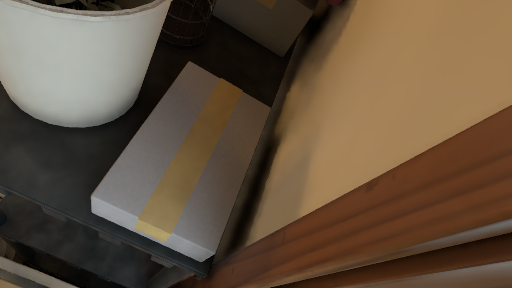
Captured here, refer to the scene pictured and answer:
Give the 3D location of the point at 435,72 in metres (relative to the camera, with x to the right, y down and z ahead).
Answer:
(0.139, -0.056, 0.235)

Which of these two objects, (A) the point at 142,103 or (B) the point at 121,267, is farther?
(B) the point at 121,267

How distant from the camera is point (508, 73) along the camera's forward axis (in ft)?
0.563

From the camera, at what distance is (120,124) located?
1.709 feet

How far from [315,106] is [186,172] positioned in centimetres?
22.4

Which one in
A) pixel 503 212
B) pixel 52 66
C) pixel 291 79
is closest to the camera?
pixel 503 212

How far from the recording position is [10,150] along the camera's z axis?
43.3cm

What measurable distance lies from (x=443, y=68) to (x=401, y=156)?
0.075 m

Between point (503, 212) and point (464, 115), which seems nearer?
point (503, 212)

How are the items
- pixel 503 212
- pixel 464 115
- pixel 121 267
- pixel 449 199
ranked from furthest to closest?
pixel 121 267
pixel 464 115
pixel 449 199
pixel 503 212

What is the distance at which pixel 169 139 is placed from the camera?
0.468m

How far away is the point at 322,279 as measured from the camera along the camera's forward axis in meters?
0.234

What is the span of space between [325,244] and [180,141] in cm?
31.2

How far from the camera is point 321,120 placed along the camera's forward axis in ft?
1.372

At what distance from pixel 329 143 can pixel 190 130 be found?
238 millimetres

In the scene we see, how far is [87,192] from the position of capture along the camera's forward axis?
44.8 centimetres

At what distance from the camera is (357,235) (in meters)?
0.196

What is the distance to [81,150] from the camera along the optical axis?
47.3cm

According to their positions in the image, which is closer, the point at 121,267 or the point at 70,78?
the point at 70,78

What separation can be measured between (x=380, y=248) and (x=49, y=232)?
910mm

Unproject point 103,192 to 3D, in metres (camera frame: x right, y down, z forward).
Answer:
(-0.198, 0.063, 0.392)

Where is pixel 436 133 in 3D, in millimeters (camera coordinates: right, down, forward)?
(120, -7, 200)

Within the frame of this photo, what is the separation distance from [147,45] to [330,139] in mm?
270
